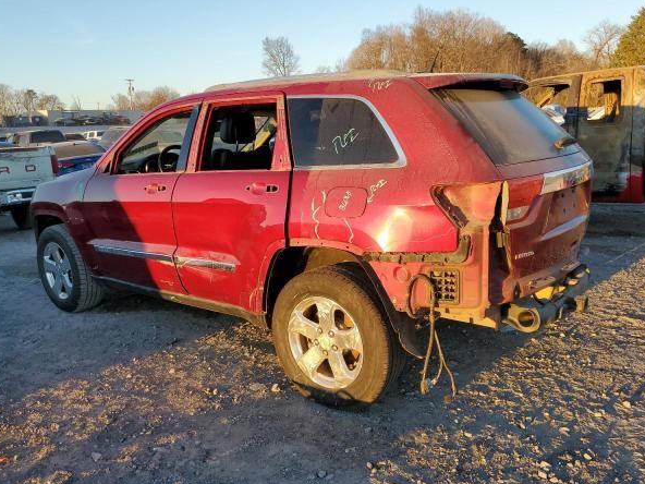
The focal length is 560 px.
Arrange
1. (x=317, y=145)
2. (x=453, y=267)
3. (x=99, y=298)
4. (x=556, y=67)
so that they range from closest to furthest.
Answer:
(x=453, y=267)
(x=317, y=145)
(x=99, y=298)
(x=556, y=67)

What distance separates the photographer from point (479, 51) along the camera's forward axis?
45327 mm

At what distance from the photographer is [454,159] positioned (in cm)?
284

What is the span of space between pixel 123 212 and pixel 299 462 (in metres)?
2.59

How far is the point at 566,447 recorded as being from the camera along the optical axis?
9.44 feet

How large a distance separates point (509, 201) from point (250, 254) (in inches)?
64.1

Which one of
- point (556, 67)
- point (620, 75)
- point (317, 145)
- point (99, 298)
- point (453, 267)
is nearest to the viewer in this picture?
point (453, 267)

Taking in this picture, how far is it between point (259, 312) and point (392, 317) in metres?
1.00

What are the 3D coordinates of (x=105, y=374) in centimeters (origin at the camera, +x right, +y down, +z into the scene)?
(-153, 93, 391)

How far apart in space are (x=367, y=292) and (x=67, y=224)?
3257mm

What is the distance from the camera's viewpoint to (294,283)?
3380mm

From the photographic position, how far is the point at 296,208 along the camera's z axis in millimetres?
3275

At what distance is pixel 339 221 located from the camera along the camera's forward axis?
3.08 m

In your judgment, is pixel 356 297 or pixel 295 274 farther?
pixel 295 274

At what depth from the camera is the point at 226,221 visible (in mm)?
3686

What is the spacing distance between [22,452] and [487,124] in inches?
123

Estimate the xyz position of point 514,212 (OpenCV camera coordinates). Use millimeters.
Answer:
(999, -156, 2893)

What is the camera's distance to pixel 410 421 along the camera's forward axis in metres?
3.19

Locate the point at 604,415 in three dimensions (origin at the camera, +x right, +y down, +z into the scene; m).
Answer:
(1.60, 0.98, 3.16)

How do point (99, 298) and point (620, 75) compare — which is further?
point (620, 75)

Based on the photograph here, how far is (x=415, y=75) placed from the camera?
3.22 meters

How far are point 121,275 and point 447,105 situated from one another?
122 inches

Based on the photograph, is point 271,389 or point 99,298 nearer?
point 271,389
